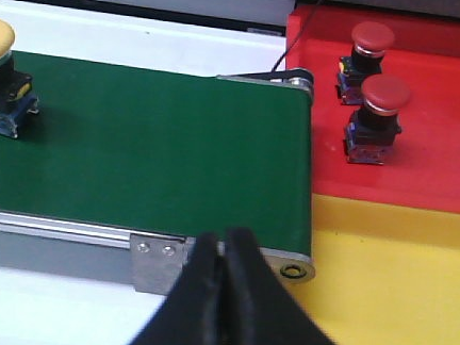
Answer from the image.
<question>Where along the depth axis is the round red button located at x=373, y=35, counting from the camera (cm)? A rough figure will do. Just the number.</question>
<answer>46</answer>
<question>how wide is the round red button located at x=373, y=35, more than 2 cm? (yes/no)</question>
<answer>Yes</answer>
